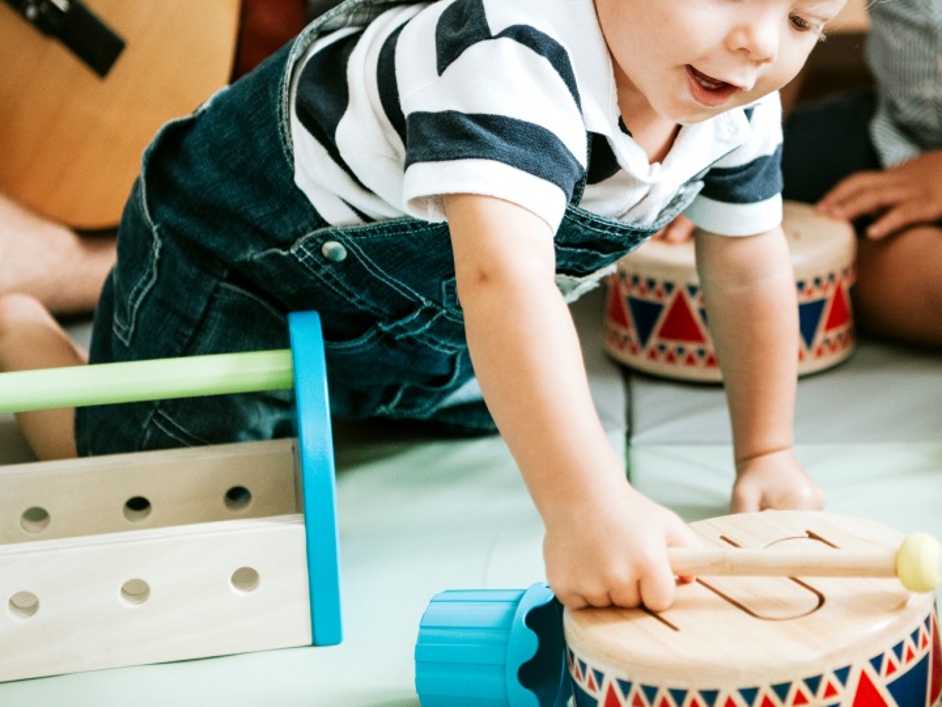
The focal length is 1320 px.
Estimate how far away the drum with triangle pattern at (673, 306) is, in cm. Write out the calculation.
Edge pixels: (604, 308), (853, 284)
Actual size ≈ 19.7 cm
Size in pixels = √((853 - 604)² + (308 - 284)²) = 250 px
Depth = focal length · actual size / size in pixels = 1320 · 19.7 / 250 = 104.0 cm
